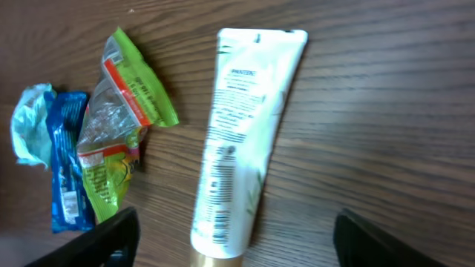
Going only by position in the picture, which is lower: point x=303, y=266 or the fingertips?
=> In the picture, point x=303, y=266 appears lower than the fingertips.
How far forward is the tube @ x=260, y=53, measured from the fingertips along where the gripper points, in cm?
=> I'd say 13.1 cm.
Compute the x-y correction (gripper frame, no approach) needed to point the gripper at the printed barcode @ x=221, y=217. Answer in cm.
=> It's 1.1 cm left and 6.5 cm down in the gripper's frame.
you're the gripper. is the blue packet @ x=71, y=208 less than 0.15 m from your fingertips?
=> No
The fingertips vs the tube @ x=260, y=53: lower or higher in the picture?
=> The fingertips are lower in the picture.
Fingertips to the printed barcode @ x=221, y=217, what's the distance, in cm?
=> 9.5 cm.
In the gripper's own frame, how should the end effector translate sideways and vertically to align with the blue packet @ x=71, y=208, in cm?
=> Aligning the claw with the blue packet @ x=71, y=208 in the tool frame takes 22.0 cm left and 15.3 cm down.
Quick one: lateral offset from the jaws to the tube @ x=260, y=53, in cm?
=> From here, 1.9 cm right.
